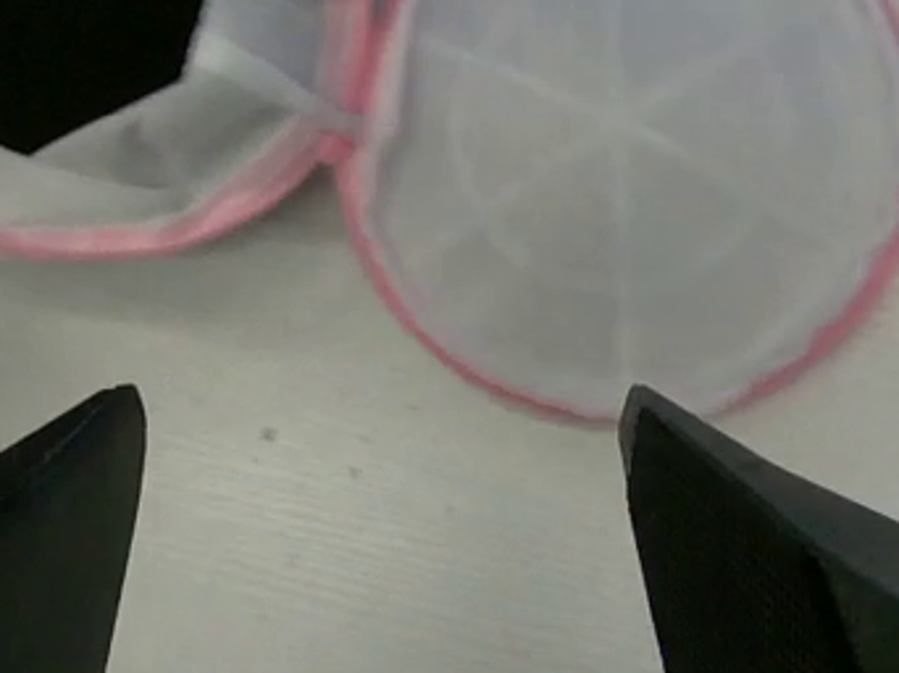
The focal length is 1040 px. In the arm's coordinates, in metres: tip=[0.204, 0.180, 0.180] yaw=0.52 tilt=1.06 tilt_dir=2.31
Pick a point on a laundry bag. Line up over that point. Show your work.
Laundry bag: pixel (611, 103)
Where the gripper would land: (590, 393)
Gap right in the image ~ 0.009 m
Gap up in the image ~ 0.085 m
Image right, in the arm's axes = (cos(yaw), sin(yaw)) = (cos(0.52), sin(0.52)) = (0.868, 0.497)
Image up, in the arm's axes = (-sin(yaw), cos(yaw)) = (-0.497, 0.868)
Move = gap right * image right + gap up * image up = 0.009 * (0.868, 0.497) + 0.085 * (-0.497, 0.868) = (-0.034, 0.078) m
Target = tip + move = (0.204, 0.180) + (-0.034, 0.078) = (0.170, 0.258) m
Length of the move = sqrt((-0.034)**2 + 0.078**2) = 0.085 m
Lined up already (within 0.02 m)? 0.085 >= 0.02, so no
